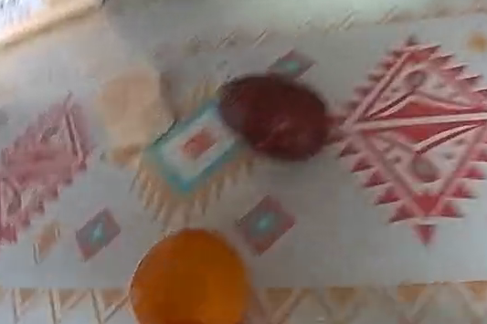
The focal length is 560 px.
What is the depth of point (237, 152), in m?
0.225
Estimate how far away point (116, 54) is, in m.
0.315
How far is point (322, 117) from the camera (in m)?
0.191
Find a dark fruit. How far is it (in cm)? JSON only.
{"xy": [274, 116], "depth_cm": 19.4}
